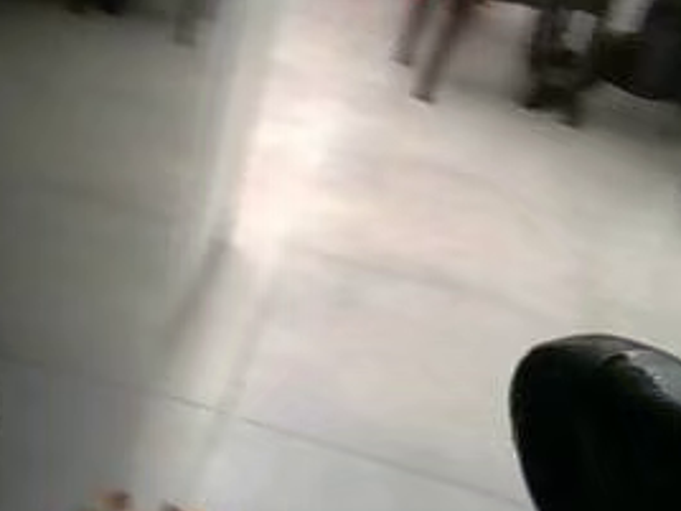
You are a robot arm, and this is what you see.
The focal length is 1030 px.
Report the depth value at the spot at 639,428.
8.5 cm
From the viewpoint of this shot, is the spot at 573,354 under 20 cm away?
yes
Would you say the spot at 547,352 or the spot at 664,415 is farther from the camera?
the spot at 547,352
How far from the spot at 664,415 is the spot at 639,428?
0.3 cm
Could you work out the distance between the spot at 573,354 and the spot at 555,395?
0.4 cm
The spot at 555,395 — depth?
9.8 cm
